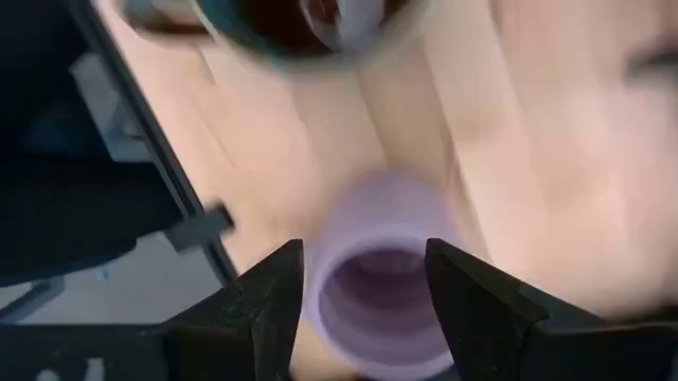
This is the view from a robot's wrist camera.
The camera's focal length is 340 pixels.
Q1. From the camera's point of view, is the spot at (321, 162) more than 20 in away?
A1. Nope.

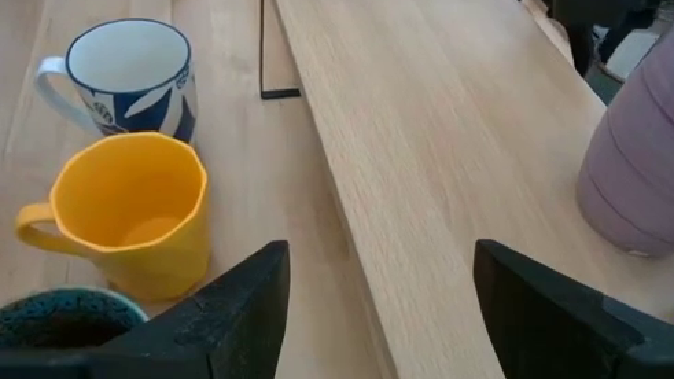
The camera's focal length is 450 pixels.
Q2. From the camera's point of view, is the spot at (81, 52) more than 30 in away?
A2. Nope.

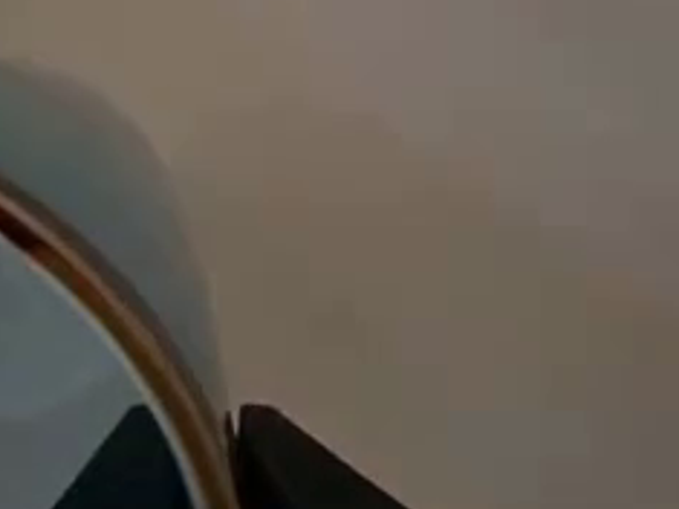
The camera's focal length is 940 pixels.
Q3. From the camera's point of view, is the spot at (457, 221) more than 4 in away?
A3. Yep.

